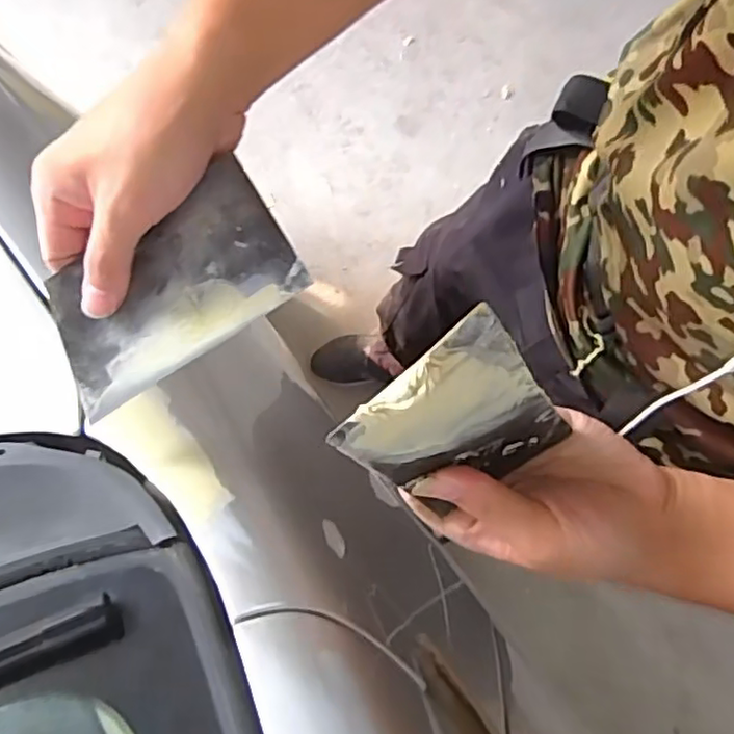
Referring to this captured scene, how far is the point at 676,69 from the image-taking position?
0.33 metres

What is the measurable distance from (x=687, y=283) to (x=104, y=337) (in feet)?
0.94

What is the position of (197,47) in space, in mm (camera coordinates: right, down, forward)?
(-73, -137, 277)

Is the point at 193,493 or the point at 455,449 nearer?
the point at 455,449

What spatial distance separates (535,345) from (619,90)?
20.5cm

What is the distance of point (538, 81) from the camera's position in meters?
1.53

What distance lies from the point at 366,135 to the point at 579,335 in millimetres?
1085

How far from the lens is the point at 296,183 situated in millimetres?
1445

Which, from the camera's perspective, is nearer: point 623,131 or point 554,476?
point 554,476

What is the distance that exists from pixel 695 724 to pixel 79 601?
1235mm

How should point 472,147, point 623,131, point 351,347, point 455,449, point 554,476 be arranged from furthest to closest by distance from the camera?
point 472,147, point 351,347, point 623,131, point 554,476, point 455,449

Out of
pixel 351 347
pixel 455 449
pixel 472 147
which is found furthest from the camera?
pixel 472 147

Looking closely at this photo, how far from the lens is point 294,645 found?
304 mm

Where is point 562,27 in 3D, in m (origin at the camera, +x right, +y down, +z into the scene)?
(0.428, -0.752, 1.524)

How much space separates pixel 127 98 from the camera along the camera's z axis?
287 mm

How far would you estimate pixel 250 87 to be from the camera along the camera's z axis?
31.2 centimetres

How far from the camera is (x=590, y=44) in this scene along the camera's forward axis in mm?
1552

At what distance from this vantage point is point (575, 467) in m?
0.34

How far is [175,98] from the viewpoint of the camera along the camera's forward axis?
0.28 metres

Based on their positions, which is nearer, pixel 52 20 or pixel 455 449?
pixel 455 449

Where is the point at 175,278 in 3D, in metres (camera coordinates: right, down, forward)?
(-0.095, -0.044, 0.323)

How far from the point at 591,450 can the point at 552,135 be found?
0.29 metres

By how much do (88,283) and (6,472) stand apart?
12.5 centimetres
